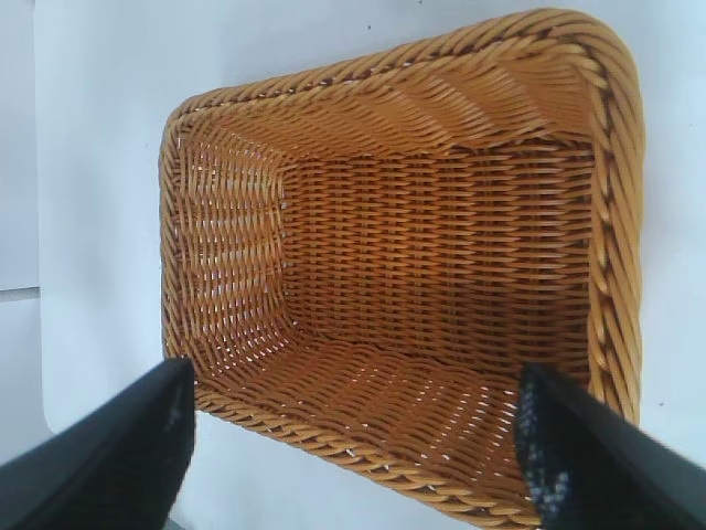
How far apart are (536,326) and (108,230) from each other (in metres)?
0.449

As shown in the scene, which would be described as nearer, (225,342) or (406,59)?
(406,59)

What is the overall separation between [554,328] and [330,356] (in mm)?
143

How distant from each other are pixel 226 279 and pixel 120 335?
0.761ft

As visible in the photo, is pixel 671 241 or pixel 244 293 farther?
pixel 244 293

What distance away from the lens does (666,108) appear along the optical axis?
0.252 meters

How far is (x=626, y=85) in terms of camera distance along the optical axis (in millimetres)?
176

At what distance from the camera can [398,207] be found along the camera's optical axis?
0.344 meters

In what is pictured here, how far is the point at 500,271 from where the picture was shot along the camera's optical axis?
300 millimetres

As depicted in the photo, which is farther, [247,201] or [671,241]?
[247,201]

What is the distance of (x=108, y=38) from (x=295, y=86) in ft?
1.248

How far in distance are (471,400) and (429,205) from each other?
11.1 cm

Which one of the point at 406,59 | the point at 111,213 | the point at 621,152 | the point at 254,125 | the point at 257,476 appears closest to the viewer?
the point at 621,152

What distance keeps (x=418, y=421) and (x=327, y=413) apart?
51mm

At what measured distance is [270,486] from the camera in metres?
0.422

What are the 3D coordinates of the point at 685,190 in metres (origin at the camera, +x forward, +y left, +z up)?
(0.248, -0.143, 0.027)

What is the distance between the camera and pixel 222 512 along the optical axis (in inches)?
18.12

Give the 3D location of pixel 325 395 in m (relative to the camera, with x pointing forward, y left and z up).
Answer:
(0.320, 0.017, -0.081)

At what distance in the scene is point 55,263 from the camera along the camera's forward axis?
65.3 centimetres

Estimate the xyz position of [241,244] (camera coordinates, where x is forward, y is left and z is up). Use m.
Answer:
(0.394, 0.081, 0.006)

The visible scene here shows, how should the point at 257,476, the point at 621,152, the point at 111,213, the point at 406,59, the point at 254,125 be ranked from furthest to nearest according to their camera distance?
the point at 111,213, the point at 257,476, the point at 254,125, the point at 406,59, the point at 621,152

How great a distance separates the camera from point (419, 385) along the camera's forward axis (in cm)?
31.2

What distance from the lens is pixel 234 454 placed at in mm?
450
